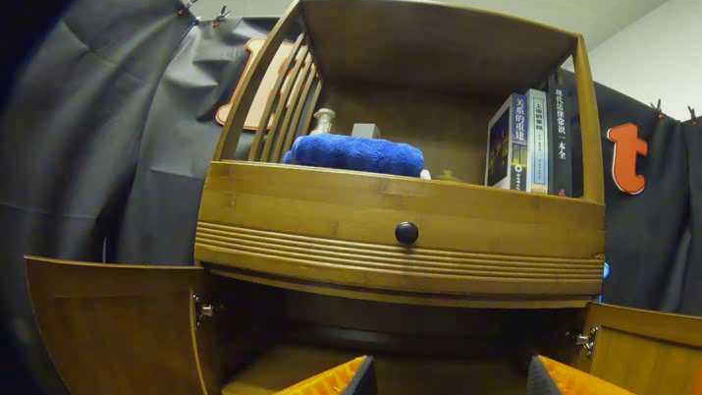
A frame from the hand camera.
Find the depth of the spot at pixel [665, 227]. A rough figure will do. 59 cm
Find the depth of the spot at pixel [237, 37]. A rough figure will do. 82 cm
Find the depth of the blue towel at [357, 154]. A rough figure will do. 40 cm
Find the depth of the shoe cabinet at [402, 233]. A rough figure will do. 33 cm
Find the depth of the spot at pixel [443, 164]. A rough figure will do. 71 cm
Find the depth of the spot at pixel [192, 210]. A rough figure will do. 71 cm
